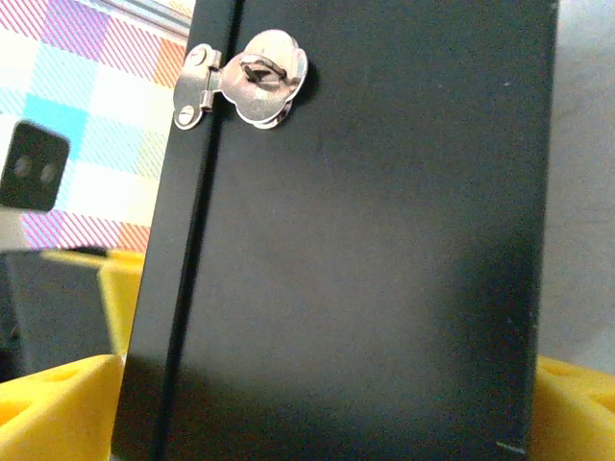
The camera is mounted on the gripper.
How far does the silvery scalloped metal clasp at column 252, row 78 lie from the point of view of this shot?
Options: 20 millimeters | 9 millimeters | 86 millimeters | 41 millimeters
86 millimeters
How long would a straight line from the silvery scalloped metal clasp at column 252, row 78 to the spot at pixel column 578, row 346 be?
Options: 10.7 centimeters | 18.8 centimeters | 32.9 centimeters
18.8 centimeters
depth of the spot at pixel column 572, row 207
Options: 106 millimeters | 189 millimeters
189 millimeters
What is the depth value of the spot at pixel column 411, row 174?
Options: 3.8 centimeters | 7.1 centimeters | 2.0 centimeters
7.1 centimeters
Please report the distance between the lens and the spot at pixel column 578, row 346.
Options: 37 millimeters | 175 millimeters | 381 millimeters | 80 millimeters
175 millimeters
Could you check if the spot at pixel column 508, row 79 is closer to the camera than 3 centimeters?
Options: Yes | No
No
